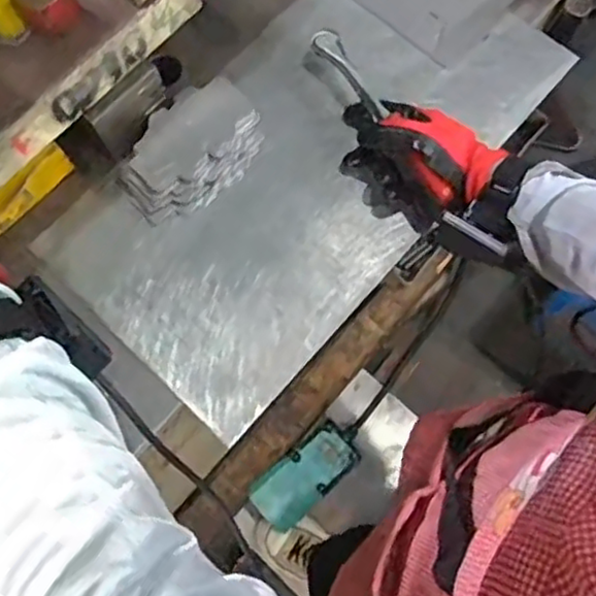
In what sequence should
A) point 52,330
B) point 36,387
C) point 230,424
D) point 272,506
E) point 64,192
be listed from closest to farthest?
point 36,387
point 52,330
point 230,424
point 64,192
point 272,506

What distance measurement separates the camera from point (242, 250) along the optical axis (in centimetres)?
62.6

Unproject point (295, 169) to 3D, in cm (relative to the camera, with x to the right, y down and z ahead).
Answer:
(-0.2, -12.5, 64.7)

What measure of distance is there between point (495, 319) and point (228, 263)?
0.986 metres

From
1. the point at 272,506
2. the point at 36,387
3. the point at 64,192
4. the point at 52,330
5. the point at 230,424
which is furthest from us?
the point at 272,506

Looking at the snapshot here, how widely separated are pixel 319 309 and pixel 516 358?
1006 mm

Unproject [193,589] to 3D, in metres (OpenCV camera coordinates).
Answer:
(-0.044, 0.122, 0.307)

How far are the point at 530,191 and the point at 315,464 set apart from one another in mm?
884

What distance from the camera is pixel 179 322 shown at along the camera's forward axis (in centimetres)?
61.0

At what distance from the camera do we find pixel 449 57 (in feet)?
2.191

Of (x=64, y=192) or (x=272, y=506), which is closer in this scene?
(x=64, y=192)

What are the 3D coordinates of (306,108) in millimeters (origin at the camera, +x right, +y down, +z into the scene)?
(9, -189, 663)

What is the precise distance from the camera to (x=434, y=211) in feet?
1.997

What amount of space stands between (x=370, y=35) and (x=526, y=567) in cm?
55.4

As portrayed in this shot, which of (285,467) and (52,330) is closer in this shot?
(52,330)

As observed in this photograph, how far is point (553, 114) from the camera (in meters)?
1.808

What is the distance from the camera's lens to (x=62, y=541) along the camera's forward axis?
0.998ft

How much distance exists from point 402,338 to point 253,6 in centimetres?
87.1

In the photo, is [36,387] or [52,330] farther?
[52,330]

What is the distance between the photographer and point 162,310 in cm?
61.3

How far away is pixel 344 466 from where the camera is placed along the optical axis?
1.310m

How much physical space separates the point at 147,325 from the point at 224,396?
9.3cm

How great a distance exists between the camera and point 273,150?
653 mm
